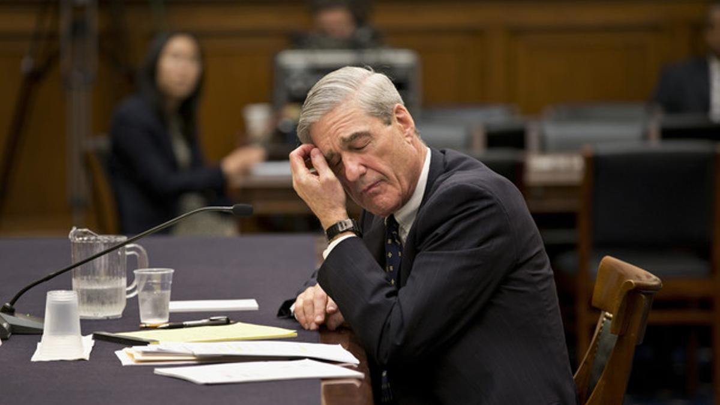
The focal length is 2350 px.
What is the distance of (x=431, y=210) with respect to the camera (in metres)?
4.18

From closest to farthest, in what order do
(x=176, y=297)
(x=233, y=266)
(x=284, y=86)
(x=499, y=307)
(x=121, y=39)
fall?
(x=499, y=307), (x=176, y=297), (x=233, y=266), (x=284, y=86), (x=121, y=39)

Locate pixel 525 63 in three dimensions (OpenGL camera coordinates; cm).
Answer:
(117, 98, -1664)

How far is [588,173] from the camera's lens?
8.77 metres

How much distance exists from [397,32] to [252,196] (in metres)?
6.76

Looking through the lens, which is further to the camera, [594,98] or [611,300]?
[594,98]

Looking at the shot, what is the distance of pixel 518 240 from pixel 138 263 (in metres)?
0.95

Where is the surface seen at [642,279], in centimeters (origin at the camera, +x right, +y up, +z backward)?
(53, -15, -441)

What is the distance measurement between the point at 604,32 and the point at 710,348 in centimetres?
639

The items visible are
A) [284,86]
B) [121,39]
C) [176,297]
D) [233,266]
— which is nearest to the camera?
[176,297]

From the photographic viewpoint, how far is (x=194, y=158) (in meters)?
10.6

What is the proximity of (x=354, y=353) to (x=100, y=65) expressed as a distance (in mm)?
12401

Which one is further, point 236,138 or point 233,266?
point 236,138

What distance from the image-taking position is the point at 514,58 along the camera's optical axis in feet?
54.6

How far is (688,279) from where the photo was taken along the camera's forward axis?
9039 mm

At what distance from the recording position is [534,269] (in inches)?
167

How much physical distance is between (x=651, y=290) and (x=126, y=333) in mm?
976

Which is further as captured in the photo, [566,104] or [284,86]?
[566,104]

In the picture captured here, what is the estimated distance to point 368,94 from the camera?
14.2 feet

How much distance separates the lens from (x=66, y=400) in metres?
3.21

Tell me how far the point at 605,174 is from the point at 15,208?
8.23 m

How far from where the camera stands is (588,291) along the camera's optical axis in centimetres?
908

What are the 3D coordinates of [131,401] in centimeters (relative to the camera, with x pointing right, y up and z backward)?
(-31, -27, -321)
